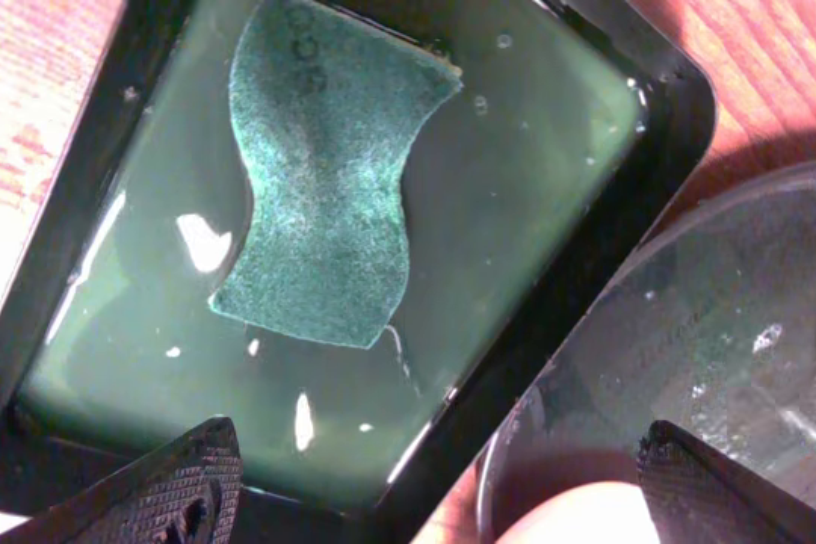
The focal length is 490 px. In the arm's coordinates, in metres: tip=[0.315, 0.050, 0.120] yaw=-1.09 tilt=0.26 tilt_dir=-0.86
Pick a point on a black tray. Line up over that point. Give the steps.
Black tray: at (21, 469)
Going straight down, the gripper lands at: (364, 239)
Error right in the picture: about -0.140 m
Error up in the picture: about -0.079 m
Picture right, in the arm's axes = (cos(yaw), sin(yaw)) = (cos(-1.09), sin(-1.09)) = (0.462, -0.887)
Picture up, in the arm's axes = (-sin(yaw), cos(yaw)) = (0.887, 0.462)
Move = error right * picture right + error up * picture up = -0.140 * (0.462, -0.887) + (-0.079) * (0.887, 0.462) = (-0.135, 0.088) m
Target = tip + move = (0.315, 0.050) + (-0.135, 0.088) = (0.180, 0.138) m
Length of the move = sqrt((-0.135)^2 + 0.088^2) = 0.161 m
Already lined up (within 0.02 m)? 0.161 >= 0.02, so no
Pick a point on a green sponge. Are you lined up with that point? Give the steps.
Green sponge: at (337, 91)
Going straight down, the gripper lands at: (364, 239)
Error right in the picture: about -0.006 m
Error up in the picture: about 0.060 m
Picture right, in the arm's axes = (cos(yaw), sin(yaw)) = (cos(-1.09), sin(-1.09)) = (0.462, -0.887)
Picture up, in the arm's axes = (-sin(yaw), cos(yaw)) = (0.887, 0.462)
Move = error right * picture right + error up * picture up = -0.006 * (0.462, -0.887) + 0.060 * (0.887, 0.462) = (0.050, 0.033) m
Target = tip + move = (0.315, 0.050) + (0.050, 0.033) = (0.365, 0.083) m
Length of the move = sqrt(0.050^2 + 0.033^2) = 0.060 m
Lined up (within 0.02 m)? 0.060 >= 0.02, so no
